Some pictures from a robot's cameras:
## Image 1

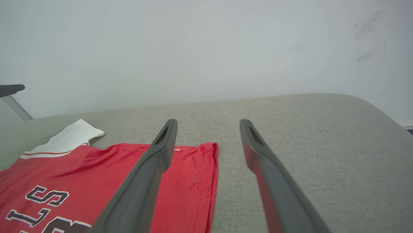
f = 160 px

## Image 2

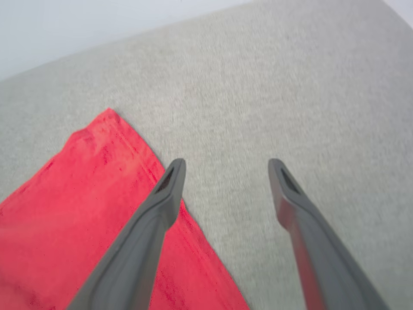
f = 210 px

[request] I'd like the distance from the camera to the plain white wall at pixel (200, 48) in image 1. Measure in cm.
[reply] Depth: 49 cm.
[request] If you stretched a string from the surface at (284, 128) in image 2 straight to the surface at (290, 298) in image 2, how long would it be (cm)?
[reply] It comes to 14 cm.
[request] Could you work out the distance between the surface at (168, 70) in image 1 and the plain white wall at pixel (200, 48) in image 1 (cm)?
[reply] Around 13 cm.
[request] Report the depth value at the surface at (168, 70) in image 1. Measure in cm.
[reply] It's roughly 54 cm from the lens.
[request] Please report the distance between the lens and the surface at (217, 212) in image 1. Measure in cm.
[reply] 19 cm or so.
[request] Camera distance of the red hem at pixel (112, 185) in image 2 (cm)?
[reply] 23 cm, roughly.
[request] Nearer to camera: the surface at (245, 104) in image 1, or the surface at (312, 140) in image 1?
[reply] The surface at (312, 140) in image 1 is the nearer one.
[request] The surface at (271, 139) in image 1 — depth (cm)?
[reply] Roughly 27 cm from the viewpoint.
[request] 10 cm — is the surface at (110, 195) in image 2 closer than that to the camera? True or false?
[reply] False
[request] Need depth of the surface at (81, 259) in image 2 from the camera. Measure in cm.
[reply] Depth: 21 cm.
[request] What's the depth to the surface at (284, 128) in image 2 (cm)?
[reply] About 20 cm.
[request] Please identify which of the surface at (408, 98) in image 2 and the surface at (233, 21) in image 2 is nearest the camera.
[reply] Looks like the surface at (408, 98) in image 2.
